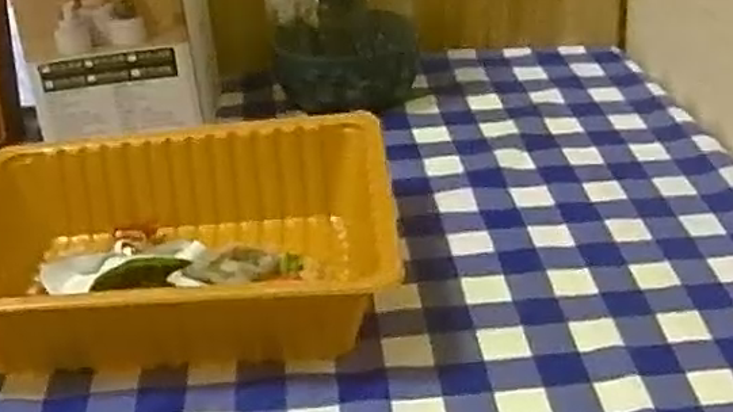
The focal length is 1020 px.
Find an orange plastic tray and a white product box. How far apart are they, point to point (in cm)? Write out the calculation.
Orange plastic tray: pixel (300, 187), depth ≈ 69.0 cm
White product box: pixel (111, 22), depth ≈ 75.2 cm
Gap across the image ≈ 19.6 cm
Depth gap = 75.2 − 69.0 = 6.2 cm
Straight-line distance = √(gap across the image² + depth gap²) = √(19.6² + 6.2²) = 20.6 cm
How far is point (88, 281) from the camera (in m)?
0.62
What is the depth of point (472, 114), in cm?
80.7
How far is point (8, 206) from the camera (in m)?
0.69
